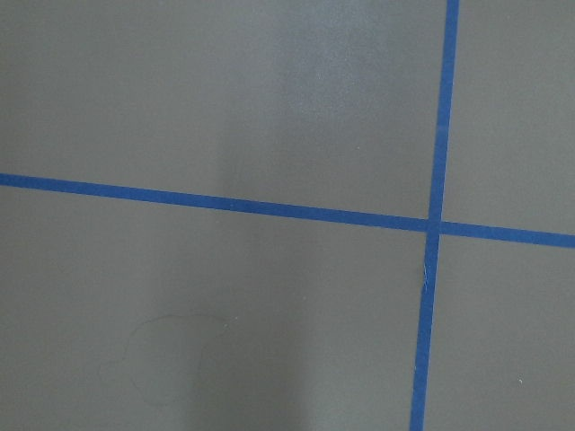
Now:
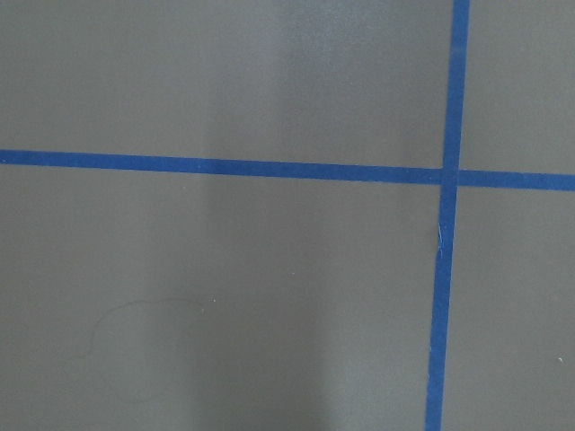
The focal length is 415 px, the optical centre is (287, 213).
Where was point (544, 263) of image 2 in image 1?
[508, 300]
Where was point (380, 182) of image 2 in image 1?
[378, 227]
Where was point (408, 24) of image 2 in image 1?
[404, 106]
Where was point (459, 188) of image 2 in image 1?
[441, 235]
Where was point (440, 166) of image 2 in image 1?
[426, 217]
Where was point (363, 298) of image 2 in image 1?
[361, 322]
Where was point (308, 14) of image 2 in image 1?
[327, 93]
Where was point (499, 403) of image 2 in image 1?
[470, 417]
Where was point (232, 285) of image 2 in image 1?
[252, 305]
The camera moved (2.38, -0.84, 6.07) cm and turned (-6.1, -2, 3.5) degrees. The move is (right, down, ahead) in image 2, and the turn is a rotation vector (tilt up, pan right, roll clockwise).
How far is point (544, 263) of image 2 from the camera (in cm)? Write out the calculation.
Match in image 1: (508, 300)
Lens distortion: small
With the camera's turn undone = (508, 300) rotated by (6.1, 2, -3.5) degrees = (527, 242)
Shift in y = 242 − 263 = -21 px
Pixels from centre = 242 − 213 = 29 px
Depth = (focal length × move down − pixels from centre × move ahead) / shift = (415 × (-0.84) − 29 × 6.07) / (-21) = (-348.6 − 176.03) / (-21) = -524.63 / (-21) = 25.0 cm
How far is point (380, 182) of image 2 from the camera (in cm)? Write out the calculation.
Match in image 1: (378, 227)
Lens distortion: small
With the camera's turn undone = (378, 227) rotated by (6.1, 2, -3.5) degrees = (393, 177)
Shift in x = 393 − 380 = 13 px
Pixels from centre = 393 − 287 = 106 px
Depth = (focal length × move right − pixels from centre × move ahead) / shift = (415 × 2.38 − 106 × 6.07) / 13 = (987.7 − 643.42) / 13 = 344.28 / 13 = 26.5 cm
